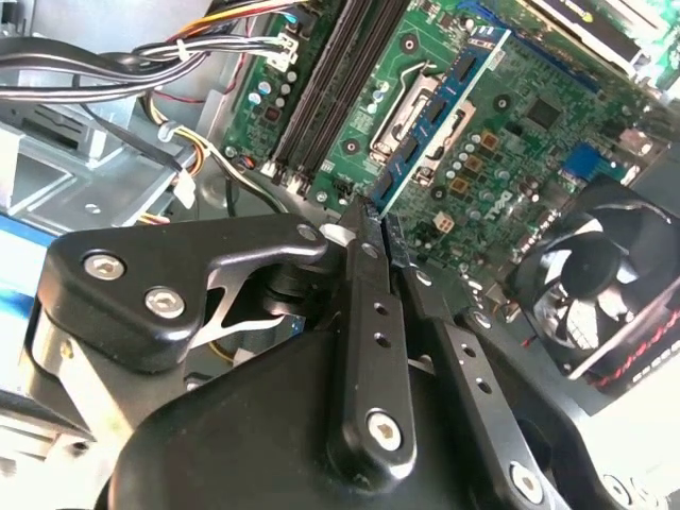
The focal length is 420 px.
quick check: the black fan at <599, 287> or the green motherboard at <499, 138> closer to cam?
The black fan.
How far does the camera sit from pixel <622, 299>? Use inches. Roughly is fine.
Around 8 in.
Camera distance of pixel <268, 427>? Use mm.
Around 66 mm.
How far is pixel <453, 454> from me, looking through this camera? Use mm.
Around 75 mm.
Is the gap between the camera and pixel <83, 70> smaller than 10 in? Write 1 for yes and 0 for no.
1
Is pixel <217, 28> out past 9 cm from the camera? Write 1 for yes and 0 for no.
1
